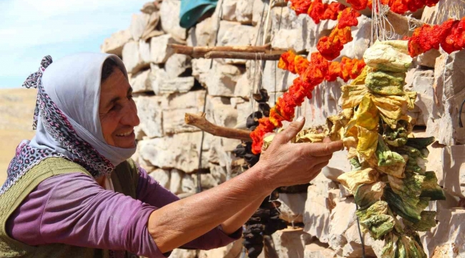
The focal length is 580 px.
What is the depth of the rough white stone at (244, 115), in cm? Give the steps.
Endpoints: (245, 101), (241, 128)
True span ~ 23.3 cm
Span in pixels = sqrt((245 - 241)**2 + (128 - 101)**2) = 27 px
Distance from the camera = focal length * true span / span in pixels = 580 * 23.3 / 27 = 500.5 cm
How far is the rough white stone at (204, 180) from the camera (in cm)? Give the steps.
Endpoints: (194, 182), (217, 181)
True span ~ 23.0 cm
Span in pixels = sqrt((217 - 194)**2 + (182 - 181)**2) = 23 px
Distance from the camera = focal length * true span / span in pixels = 580 * 23.0 / 23 = 580.0 cm
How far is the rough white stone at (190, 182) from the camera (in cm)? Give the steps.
Endpoints: (188, 174), (188, 192)
True span ~ 19.1 cm
Span in pixels = 192 - 174 = 18 px
Distance from the camera = focal length * true span / span in pixels = 580 * 19.1 / 18 = 615.4 cm
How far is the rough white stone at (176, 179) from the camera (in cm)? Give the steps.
Endpoints: (176, 169), (174, 193)
True span ~ 26.2 cm
Span in pixels = sqrt((176 - 174)**2 + (193 - 169)**2) = 24 px
Distance from the camera = focal length * true span / span in pixels = 580 * 26.2 / 24 = 633.2 cm
